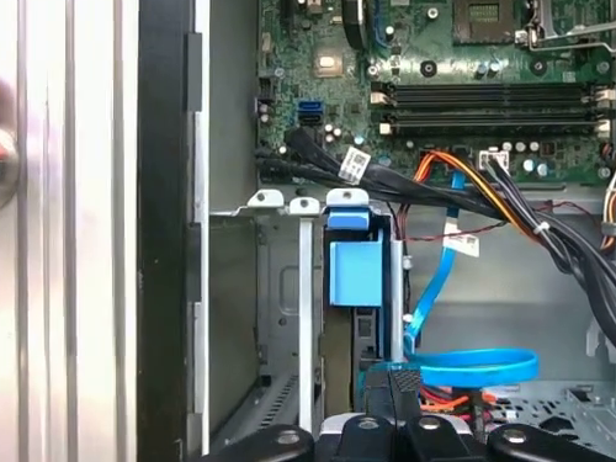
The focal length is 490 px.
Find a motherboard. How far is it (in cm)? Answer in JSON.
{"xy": [460, 40], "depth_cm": 33.7}
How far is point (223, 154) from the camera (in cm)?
26.8
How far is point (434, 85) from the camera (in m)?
0.333
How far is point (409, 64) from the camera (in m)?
0.341
